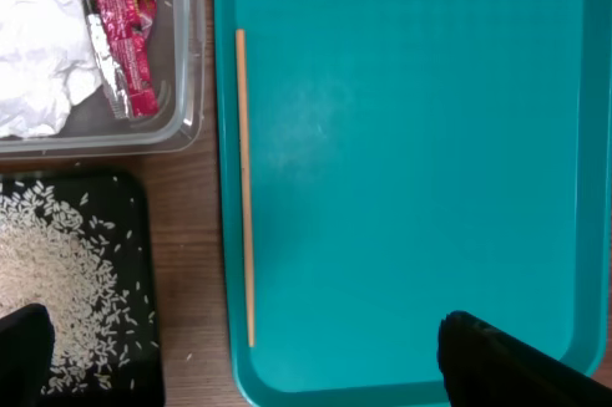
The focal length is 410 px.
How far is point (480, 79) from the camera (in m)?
0.313
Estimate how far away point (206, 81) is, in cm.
29.8
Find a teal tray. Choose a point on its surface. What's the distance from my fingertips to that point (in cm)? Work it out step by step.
Where the fingertips would meet: pixel (244, 327), depth ≈ 9.5 cm
Teal tray: pixel (430, 64), depth ≈ 31.0 cm
Forward = object depth − fingertip depth = 31.0 − 9.5 = 21.5 cm
Right of the fingertips ≈ 14.1 cm
Down from the fingertips ≈ -12.6 cm
Distance = √(forward² + right² + down²) = √(21.5² + 14.1² + (-12.6)²) = 28.6 cm
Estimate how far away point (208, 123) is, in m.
0.304
